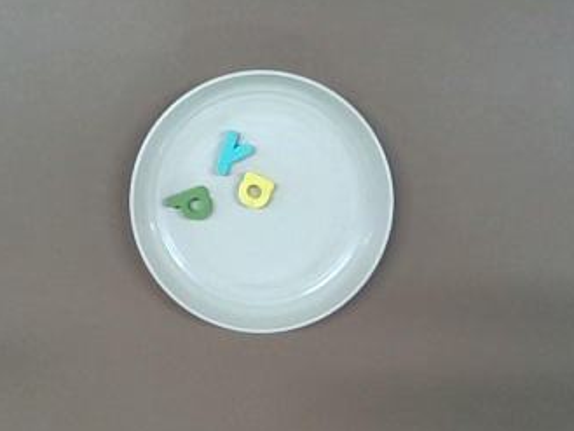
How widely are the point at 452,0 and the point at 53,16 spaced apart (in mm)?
297

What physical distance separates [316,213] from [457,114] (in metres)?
0.13

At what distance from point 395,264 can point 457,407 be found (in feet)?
0.45

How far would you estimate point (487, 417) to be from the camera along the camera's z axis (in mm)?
564

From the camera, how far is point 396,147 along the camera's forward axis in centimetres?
53.2

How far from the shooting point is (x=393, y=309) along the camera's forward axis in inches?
21.64

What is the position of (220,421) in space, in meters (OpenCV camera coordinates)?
(-0.056, 0.175, 0.559)

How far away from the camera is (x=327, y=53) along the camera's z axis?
1.710 feet

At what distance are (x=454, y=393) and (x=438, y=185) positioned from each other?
174mm

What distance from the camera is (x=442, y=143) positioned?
0.53 m

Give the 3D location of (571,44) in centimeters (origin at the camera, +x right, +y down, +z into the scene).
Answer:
(21.1, -12.6, 52.5)

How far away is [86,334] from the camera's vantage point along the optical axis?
546 millimetres

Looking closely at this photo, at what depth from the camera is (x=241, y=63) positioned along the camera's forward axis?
0.52 metres

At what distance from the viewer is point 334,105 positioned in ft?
1.66

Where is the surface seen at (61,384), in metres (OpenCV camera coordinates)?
(-0.191, 0.143, 0.552)

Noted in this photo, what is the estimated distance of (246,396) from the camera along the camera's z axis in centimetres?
55.7

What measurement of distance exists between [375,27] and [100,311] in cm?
31.0

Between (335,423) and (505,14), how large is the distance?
0.35 meters
